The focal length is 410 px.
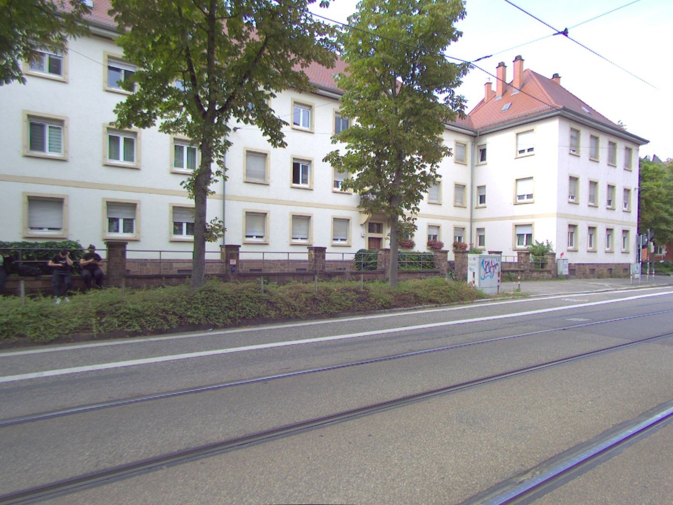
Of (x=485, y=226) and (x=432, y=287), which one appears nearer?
(x=432, y=287)

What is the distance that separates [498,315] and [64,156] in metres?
16.7

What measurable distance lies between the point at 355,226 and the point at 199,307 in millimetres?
17185

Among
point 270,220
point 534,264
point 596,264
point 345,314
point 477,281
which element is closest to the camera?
point 345,314

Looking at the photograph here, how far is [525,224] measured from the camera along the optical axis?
93.3 feet

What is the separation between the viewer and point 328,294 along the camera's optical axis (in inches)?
424

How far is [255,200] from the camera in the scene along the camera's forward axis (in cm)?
2113

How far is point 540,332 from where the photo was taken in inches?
330

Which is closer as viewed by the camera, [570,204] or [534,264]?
[534,264]

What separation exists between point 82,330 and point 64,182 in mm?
11597

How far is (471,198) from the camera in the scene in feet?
104

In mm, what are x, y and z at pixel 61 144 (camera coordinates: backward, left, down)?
(-16010, 10991, -4125)

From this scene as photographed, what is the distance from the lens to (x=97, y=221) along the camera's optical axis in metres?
16.8

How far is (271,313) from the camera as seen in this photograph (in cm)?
947

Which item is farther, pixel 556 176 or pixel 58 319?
pixel 556 176

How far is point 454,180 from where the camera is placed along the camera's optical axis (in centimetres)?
3043

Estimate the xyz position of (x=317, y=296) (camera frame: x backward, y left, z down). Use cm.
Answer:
(-1056, 49, 109)

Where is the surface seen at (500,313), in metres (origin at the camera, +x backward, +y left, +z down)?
(-10.80, -4.16, 1.49)

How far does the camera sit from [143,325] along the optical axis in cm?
778

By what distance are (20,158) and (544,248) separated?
2797cm

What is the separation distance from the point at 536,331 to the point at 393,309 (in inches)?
158

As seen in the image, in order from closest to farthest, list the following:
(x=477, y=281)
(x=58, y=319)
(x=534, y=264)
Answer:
(x=58, y=319), (x=477, y=281), (x=534, y=264)

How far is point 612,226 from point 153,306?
34.1 meters
